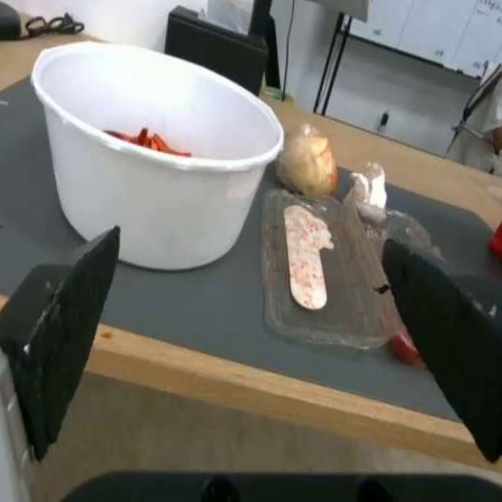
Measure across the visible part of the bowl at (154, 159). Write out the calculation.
Physical size ≈ 17.2 cm
Edges: (44, 106), (249, 205)
Apparent size = √((249 − 44)² + (205 − 106)²) = 228 px
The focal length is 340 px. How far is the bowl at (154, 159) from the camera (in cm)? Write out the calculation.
Distance from the camera = focal length × physical size ÷ apparent size = 340 × 17.2 ÷ 228 = 25.6 cm
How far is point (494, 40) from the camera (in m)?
2.65
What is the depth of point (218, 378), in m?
0.25
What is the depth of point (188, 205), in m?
0.26
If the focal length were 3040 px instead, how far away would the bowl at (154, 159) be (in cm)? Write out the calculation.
Distance from the camera = focal length × physical size ÷ apparent size = 3040 × 17.2 ÷ 228 = 229.3 cm
